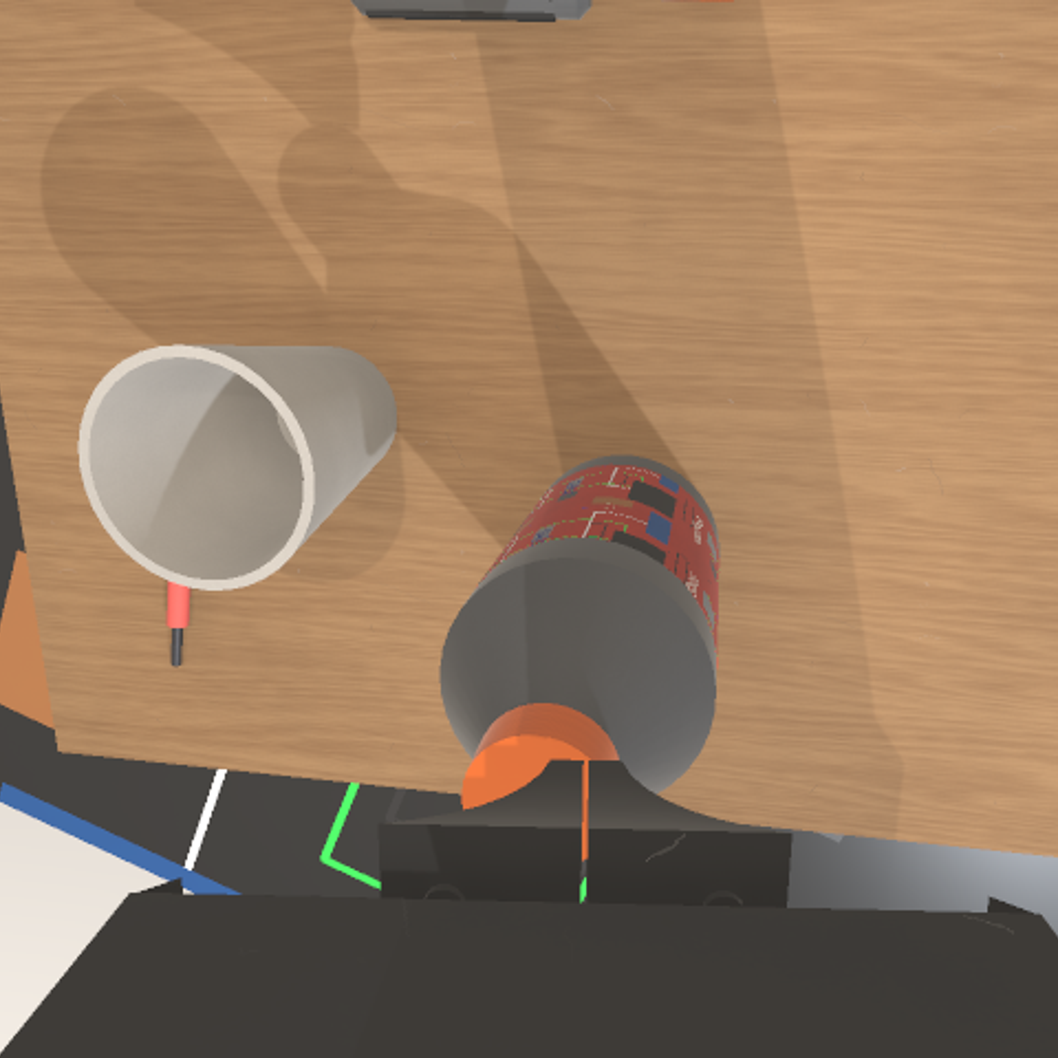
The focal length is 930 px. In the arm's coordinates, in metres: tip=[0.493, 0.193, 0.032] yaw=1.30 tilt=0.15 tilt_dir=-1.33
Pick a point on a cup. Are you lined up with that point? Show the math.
Cup: pixel (230, 455)
Spot straight below the gripper: (608, 706)
Error right in the image ≈ -0.137 m
Error up in the image ≈ 0.024 m
Image right, in the arm's axes = (cos(yaw), sin(yaw)) = (cos(1.30), sin(1.30)) = (0.267, 0.964)
Image up, in the arm's axes = (-sin(yaw), cos(yaw)) = (-0.964, 0.267)
Move = error right * image right + error up * image up = -0.137 * (0.267, 0.964) + 0.024 * (-0.964, 0.267) = (-0.060, -0.126) m
New position = tip + move = (0.493, 0.193) + (-0.060, -0.126) = (0.433, 0.067) m
Distance to move = sqrt((-0.060)^2 + (-0.126)^2) = 0.140 m
Lined up (within 0.02 m)? 0.140 >= 0.02, so no
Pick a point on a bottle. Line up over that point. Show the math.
Bottle: pixel (591, 635)
Spot straight below the gripper: (608, 706)
Error right in the image ≈ -0.005 m
Error up in the image ≈ 0.011 m
Image right, in the arm's axes = (cos(yaw), sin(yaw)) = (cos(1.30), sin(1.30)) = (0.267, 0.964)
Image up, in the arm's axes = (-sin(yaw), cos(yaw)) = (-0.964, 0.267)
Move = error right * image right + error up * image up = -0.005 * (0.267, 0.964) + 0.011 * (-0.964, 0.267) = (-0.012, -0.002) m
New position = tip + move = (0.493, 0.193) + (-0.012, -0.002) = (0.481, 0.191) m
Distance to move = sqrt((-0.012)^2 + (-0.002)^2) = 0.012 m
Already lined up (within 0.02 m)? 0.012 < 0.02, so yes
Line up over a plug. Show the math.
Plug: pixel (177, 618)
Spot straight below the gripper: (608, 706)
Error right in the image ≈ -0.182 m
Error up in the image ≈ -0.048 m (as if seen from straight overhead; perspective puts the point's pixel above the landing spot)
Image right, in the arm's axes = (cos(yaw), sin(yaw)) = (cos(1.30), sin(1.30)) = (0.267, 0.964)
Image up, in the arm's axes = (-sin(yaw), cos(yaw)) = (-0.964, 0.267)
Move = error right * image right + error up * image up = -0.182 * (0.267, 0.964) + (-0.048) * (-0.964, 0.267) = (-0.002, -0.188) m
New position = tip + move = (0.493, 0.193) + (-0.002, -0.188) = (0.491, 0.005) m
Distance to move = sqrt((-0.002)^2 + (-0.188)^2) = 0.188 m
Already lined up (within 0.02 m)? 0.188 >= 0.02, so no
